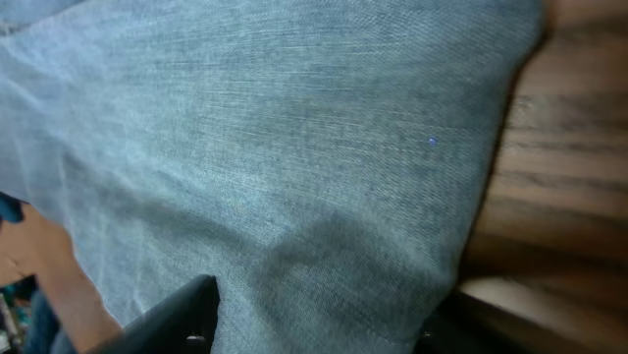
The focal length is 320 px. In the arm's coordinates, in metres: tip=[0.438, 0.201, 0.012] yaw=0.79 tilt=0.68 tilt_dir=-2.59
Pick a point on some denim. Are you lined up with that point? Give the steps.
Denim: at (247, 139)
Spot straight below the gripper: (326, 280)
Offset right in the image ~ -0.042 m
Offset up in the image ~ 0.040 m
Image right, in the arm's axes = (cos(yaw), sin(yaw)) = (cos(0.79), sin(0.79)) = (0.704, 0.710)
Image up, in the arm's axes = (-sin(yaw), cos(yaw)) = (-0.710, 0.704)
Move = offset right * image right + offset up * image up = -0.042 * (0.704, 0.710) + 0.040 * (-0.710, 0.704) = (-0.058, -0.002) m
Goal = tip + move = (0.438, 0.201) + (-0.058, -0.002) = (0.380, 0.199) m
Distance to move = sqrt((-0.058)**2 + (-0.002)**2) = 0.058 m
Lined up (within 0.02 m)? 0.058 >= 0.02, so no
